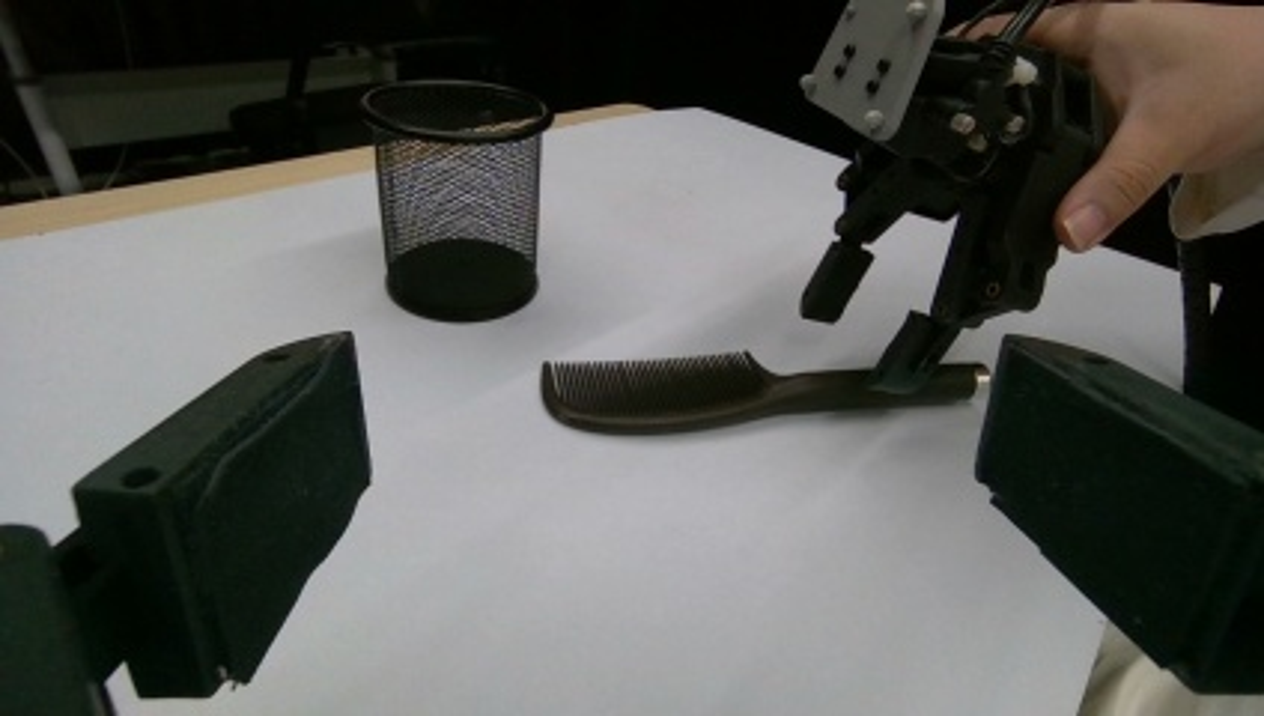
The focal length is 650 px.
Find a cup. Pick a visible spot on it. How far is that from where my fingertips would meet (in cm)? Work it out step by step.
Where the fingertips would meet: at (689, 369), depth ≈ 11.2 cm
Cup: at (475, 281), depth ≈ 32.7 cm
Ahead = object depth - fingertip depth = 32.7 - 11.2 = 21.5 cm
Right of the fingertips ≈ -8.8 cm
Down from the fingertips ≈ -4.0 cm
Total distance = √(ahead² + right² + down²) = √(21.5² + (-8.8)² + (-4.0)²) = 23.6 cm
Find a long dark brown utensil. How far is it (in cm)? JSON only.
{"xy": [705, 392], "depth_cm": 30.4}
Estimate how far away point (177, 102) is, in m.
1.414
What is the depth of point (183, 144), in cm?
179.5
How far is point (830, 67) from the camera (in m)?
0.246
